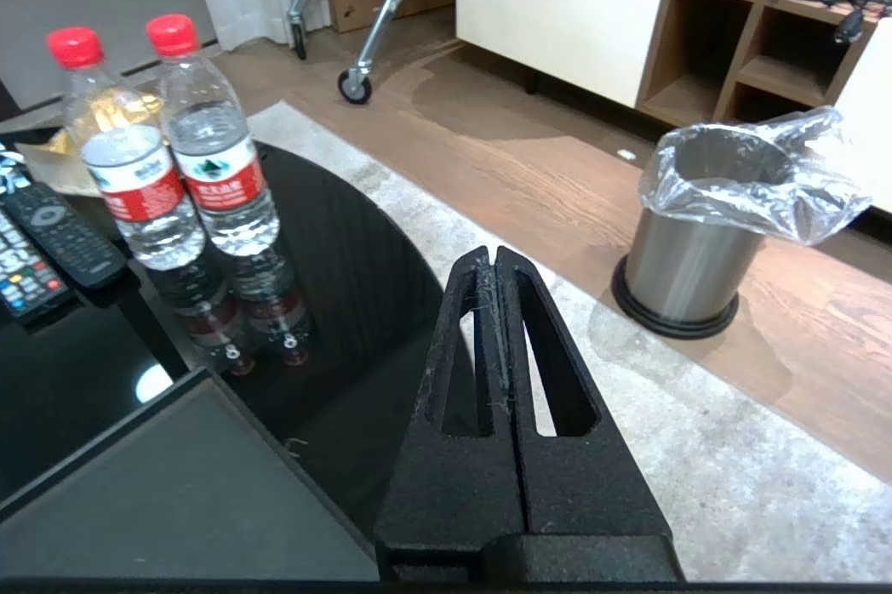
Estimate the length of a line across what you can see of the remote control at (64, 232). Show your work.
Actual size ≈ 4.8 cm
Endpoints: (45, 253), (79, 217)
Size in pixels = √((79 − 45)² + (253 − 217)²) = 50 px
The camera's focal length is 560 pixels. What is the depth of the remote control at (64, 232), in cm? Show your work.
Distance from the camera = focal length × actual size ÷ size in pixels = 560 × 4.8 ÷ 50 = 53.8 cm
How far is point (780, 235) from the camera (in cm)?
73.0
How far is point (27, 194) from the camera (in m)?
0.596
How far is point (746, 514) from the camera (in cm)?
79.2
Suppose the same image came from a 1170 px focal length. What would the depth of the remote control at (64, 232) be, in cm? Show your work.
Distance from the camera = focal length × actual size ÷ size in pixels = 1170 × 4.8 ÷ 50 = 112.3 cm
